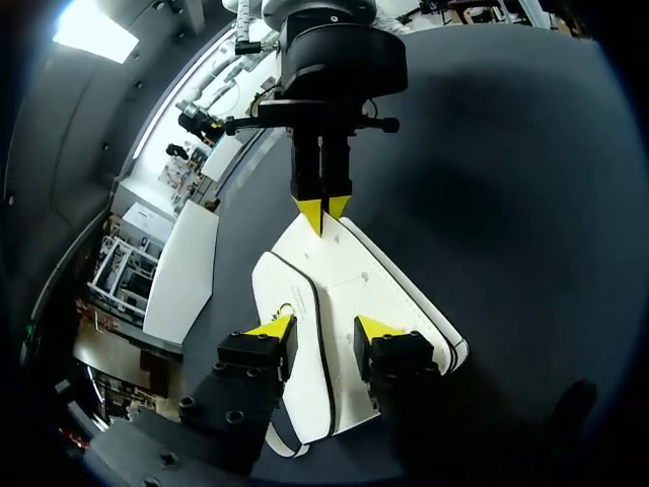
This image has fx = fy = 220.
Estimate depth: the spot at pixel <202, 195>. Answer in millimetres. Approximately 4615 millimetres.
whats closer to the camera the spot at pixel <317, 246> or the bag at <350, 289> The bag at <350, 289>.
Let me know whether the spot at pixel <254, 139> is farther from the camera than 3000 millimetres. No.
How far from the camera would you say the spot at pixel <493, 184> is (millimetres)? Approximately 142 millimetres.
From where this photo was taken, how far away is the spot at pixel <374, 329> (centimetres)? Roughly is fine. Approximately 10 centimetres.
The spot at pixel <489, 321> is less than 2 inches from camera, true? No.
